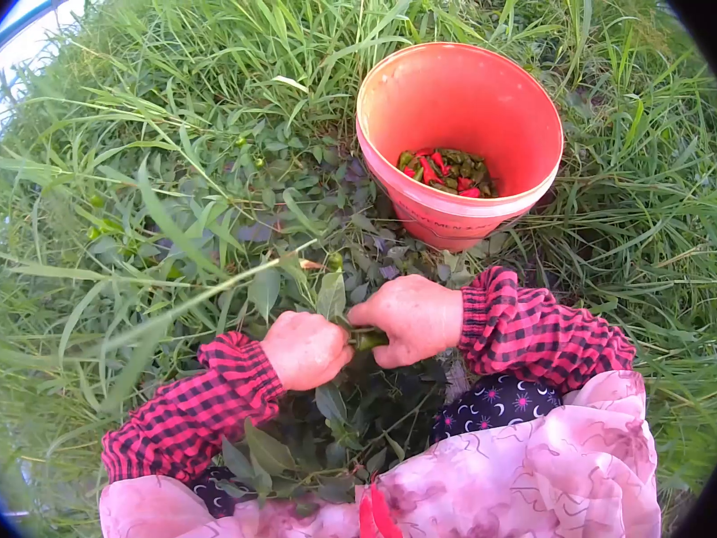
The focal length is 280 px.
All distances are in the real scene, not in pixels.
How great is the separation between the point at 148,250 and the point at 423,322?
1.476ft

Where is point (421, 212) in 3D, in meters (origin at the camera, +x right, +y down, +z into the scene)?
(0.100, -0.089, 0.423)

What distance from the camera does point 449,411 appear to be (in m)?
0.258

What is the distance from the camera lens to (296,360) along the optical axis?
9.52 inches

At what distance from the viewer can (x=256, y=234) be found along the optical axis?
58.9 cm

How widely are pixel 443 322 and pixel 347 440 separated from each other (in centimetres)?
15.3

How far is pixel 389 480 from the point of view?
0.653 ft

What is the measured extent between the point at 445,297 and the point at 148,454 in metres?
0.312

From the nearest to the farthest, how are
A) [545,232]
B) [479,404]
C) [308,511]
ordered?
[308,511] < [479,404] < [545,232]

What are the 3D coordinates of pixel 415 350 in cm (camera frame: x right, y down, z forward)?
(5.1, 7.2, 23.4)

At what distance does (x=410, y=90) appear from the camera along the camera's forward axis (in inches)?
17.39

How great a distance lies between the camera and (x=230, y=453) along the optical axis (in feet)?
0.575

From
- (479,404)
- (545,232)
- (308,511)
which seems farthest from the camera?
(545,232)

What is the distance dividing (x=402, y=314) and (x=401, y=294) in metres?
0.020

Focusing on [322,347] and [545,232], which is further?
[545,232]

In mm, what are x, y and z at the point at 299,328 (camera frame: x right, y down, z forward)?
(-59, 60, 268)

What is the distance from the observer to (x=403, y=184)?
0.323 m

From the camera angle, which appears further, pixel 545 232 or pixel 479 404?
pixel 545 232

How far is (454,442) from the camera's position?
0.213 m

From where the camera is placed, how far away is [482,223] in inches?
15.91

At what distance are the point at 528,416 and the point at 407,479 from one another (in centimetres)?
12.2

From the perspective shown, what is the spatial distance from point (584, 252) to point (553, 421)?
605 millimetres
